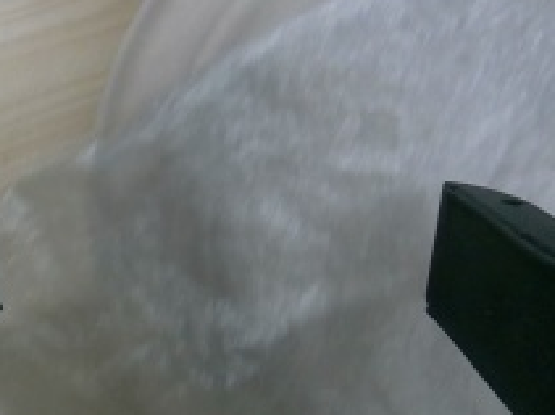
The scene depth at the surface at (64, 145) is 171 millimetres.
Relative to the camera, the surface at (161, 101) sits at a depth of 167 millimetres.
From the viewpoint of this photo, the surface at (285, 282) is 145 millimetres away.
distance from the surface at (64, 413) to the surface at (82, 64) is roughly 121 millimetres
In the depth comparison of the surface at (64, 413) and the surface at (211, 145), the closer one is the surface at (64, 413).
From the camera's viewpoint, the farther of the surface at (82, 64) and the surface at (190, 340) is the surface at (82, 64).
